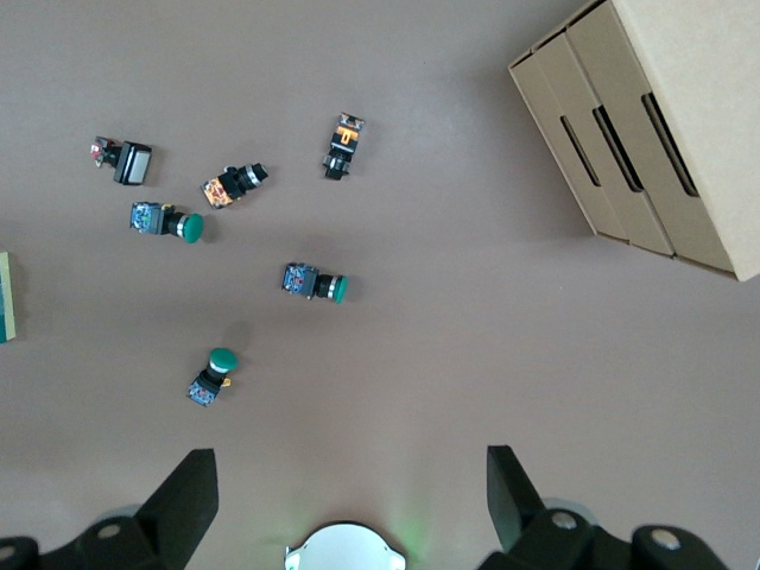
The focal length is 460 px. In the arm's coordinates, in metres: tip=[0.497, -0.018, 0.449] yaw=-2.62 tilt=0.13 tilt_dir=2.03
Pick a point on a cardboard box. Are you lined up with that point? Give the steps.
Cardboard box: at (639, 89)
Going straight down, the gripper lands at: (373, 249)
Offset right in the picture ≈ 0.203 m
Offset up in the picture ≈ 0.156 m
Picture right, in the arm's axes = (cos(yaw), sin(yaw)) = (cos(-2.62), sin(-2.62)) = (-0.867, -0.498)
Picture up, in the arm's axes = (-sin(yaw), cos(yaw)) = (0.498, -0.867)
Move = offset right * picture right + offset up * picture up = 0.203 * (-0.867, -0.498) + 0.156 * (0.498, -0.867) = (-0.098, -0.236) m
Target = tip + move = (0.497, -0.018) + (-0.098, -0.236) = (0.399, -0.254) m
Length of the move = sqrt((-0.098)^2 + (-0.236)^2) = 0.256 m
Lined up (within 0.02 m)? 0.256 >= 0.02, so no
